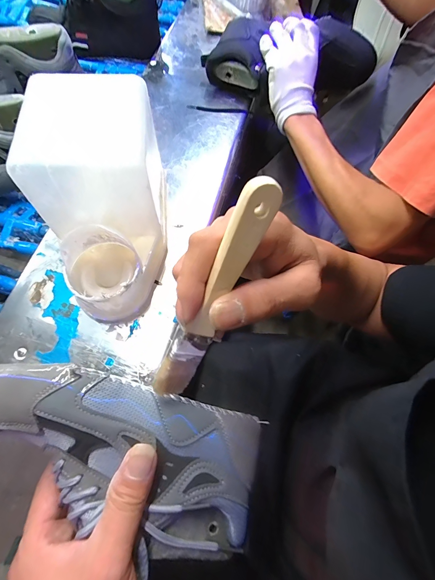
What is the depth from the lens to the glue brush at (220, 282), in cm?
17.5
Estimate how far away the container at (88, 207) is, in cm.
34.7
